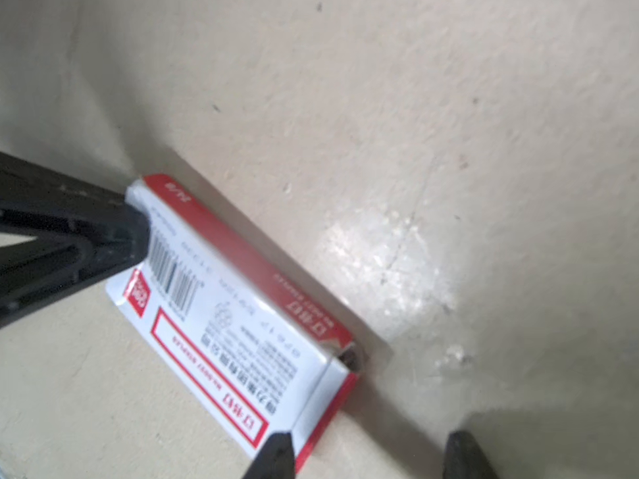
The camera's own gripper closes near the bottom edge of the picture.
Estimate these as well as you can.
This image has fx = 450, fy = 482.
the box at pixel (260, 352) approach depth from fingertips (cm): 2.0
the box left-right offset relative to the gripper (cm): left 2.5
